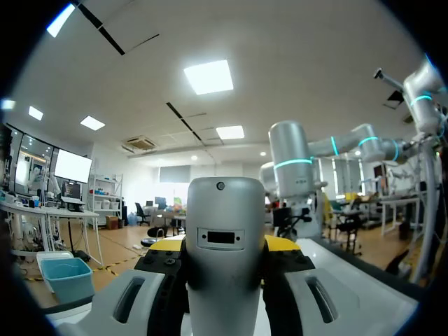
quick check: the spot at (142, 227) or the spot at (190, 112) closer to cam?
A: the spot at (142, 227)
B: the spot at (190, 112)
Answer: B
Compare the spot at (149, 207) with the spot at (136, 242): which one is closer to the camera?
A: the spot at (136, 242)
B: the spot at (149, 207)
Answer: A
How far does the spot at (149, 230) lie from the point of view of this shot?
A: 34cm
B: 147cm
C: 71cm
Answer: B
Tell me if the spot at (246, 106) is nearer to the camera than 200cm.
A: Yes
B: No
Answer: B
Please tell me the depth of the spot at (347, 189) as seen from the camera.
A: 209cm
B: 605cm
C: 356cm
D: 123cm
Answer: C
